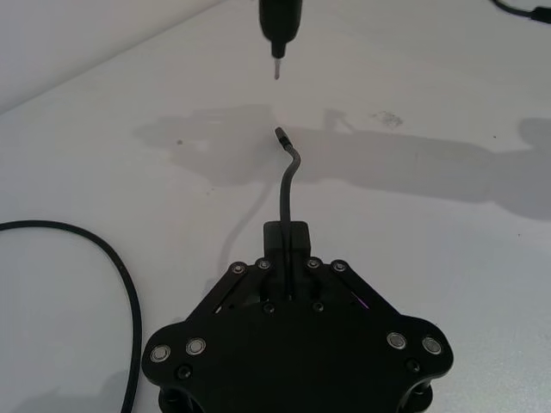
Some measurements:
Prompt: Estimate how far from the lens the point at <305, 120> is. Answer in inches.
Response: 11.9 in

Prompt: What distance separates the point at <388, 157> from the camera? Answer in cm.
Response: 27.9 cm

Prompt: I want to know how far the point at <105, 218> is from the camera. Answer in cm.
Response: 22.5 cm

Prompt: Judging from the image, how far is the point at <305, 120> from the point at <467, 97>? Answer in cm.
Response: 18.6 cm

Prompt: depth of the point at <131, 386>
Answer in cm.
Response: 16.6 cm

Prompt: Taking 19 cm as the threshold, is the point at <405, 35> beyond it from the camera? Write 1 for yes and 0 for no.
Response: 1

